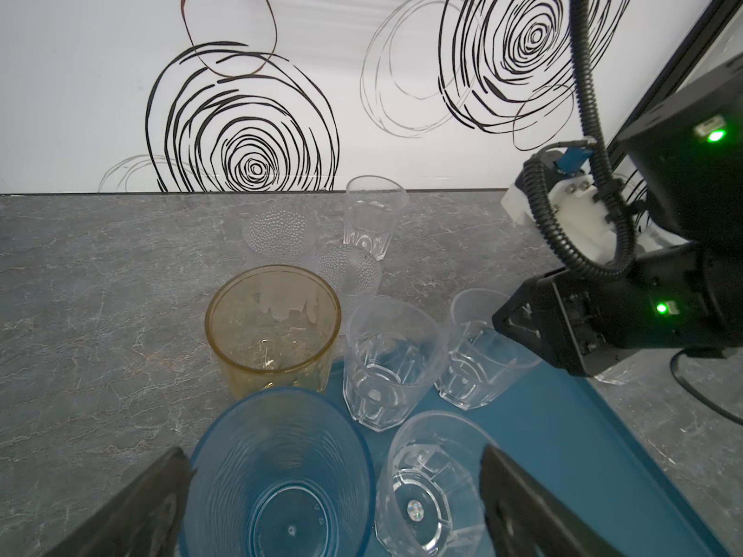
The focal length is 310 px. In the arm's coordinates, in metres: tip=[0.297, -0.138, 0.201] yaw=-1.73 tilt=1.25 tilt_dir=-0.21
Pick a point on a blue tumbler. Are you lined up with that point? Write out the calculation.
Blue tumbler: pixel (278, 482)
Going straight down, the gripper lands at: (297, 554)
Error right in the image: about -0.019 m
Error up in the image: about 0.042 m
Image right, in the arm's axes = (cos(yaw), sin(yaw)) = (cos(-1.73), sin(-1.73)) = (-0.159, -0.987)
Image up, in the arm's axes = (-sin(yaw), cos(yaw)) = (0.987, -0.159)
Move = error right * image right + error up * image up = -0.019 * (-0.159, -0.987) + 0.042 * (0.987, -0.159) = (0.044, 0.012) m
Target = tip + move = (0.297, -0.138) + (0.044, 0.012) = (0.341, -0.126) m
Length of the move = sqrt(0.044^2 + 0.012^2) = 0.046 m
Lined up (within 0.02 m)? 0.046 >= 0.02, so no
